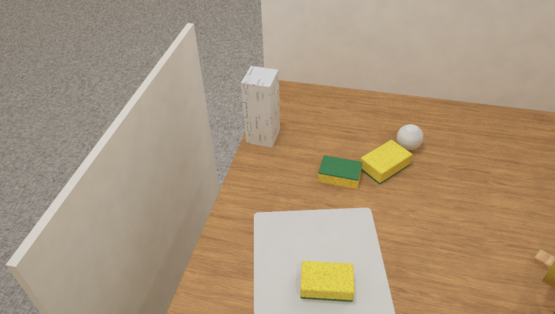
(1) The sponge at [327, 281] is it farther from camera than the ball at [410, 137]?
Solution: Nope.
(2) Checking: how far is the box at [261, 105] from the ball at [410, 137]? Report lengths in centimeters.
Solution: Best guess: 38 cm.
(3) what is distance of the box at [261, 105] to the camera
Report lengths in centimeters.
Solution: The depth is 119 cm.
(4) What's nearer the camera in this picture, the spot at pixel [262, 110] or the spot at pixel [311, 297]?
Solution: Pretty sure it's the spot at pixel [311, 297].
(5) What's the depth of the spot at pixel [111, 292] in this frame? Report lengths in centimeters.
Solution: Estimated at 119 cm.
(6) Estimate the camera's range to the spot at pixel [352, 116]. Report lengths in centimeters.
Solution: 136 cm from the camera.
